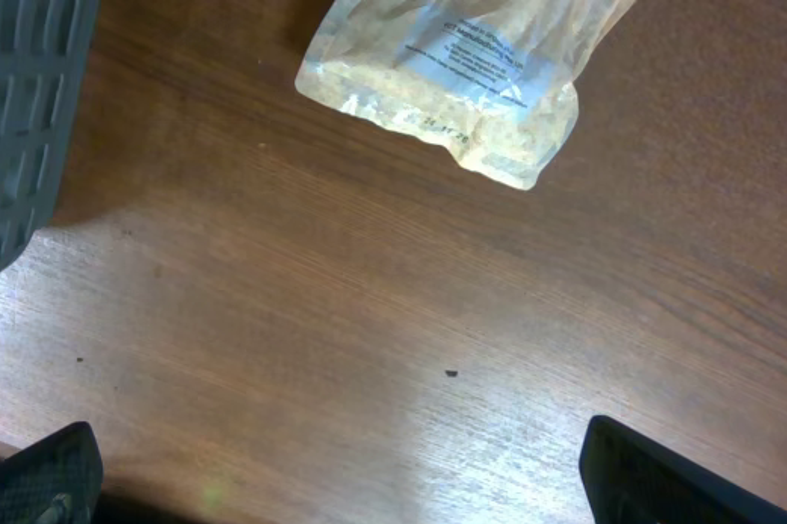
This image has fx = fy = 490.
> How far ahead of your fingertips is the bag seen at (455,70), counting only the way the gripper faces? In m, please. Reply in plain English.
Looking down the gripper's axis, the fingertips are behind the bag seen at (455,70) by 0.186 metres.
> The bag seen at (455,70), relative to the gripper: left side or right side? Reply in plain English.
Relative to the gripper, the bag seen at (455,70) is on the right.
